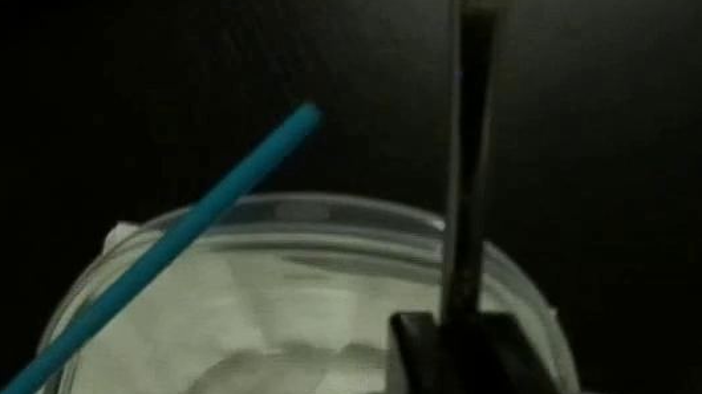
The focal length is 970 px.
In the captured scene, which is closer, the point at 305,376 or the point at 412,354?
the point at 412,354

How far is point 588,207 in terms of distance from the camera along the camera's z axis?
1.163ft

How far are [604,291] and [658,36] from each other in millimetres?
95

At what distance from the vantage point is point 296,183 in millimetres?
361

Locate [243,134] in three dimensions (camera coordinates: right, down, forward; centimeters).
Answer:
(-4.1, -2.3, 36.7)

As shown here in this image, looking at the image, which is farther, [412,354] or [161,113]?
[161,113]

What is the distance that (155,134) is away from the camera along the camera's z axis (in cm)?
36.9

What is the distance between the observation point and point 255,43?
375mm

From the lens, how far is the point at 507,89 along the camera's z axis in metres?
0.37

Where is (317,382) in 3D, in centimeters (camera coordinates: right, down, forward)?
(-1.2, 6.5, 33.8)

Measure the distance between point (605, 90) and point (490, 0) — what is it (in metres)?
0.22

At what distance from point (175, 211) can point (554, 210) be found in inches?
5.40

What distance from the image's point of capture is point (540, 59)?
1.207 ft

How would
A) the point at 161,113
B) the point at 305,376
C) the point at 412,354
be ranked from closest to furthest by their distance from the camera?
the point at 412,354 < the point at 305,376 < the point at 161,113

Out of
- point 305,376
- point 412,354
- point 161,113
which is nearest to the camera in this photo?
point 412,354

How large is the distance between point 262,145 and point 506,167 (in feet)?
0.29

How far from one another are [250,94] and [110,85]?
5.5 centimetres

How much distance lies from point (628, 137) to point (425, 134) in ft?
0.23

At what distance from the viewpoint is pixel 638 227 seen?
35.2 centimetres

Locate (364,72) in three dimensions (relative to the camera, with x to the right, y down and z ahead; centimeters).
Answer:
(0.4, -4.6, 36.9)

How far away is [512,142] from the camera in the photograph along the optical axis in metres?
0.36

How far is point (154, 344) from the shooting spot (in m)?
0.34
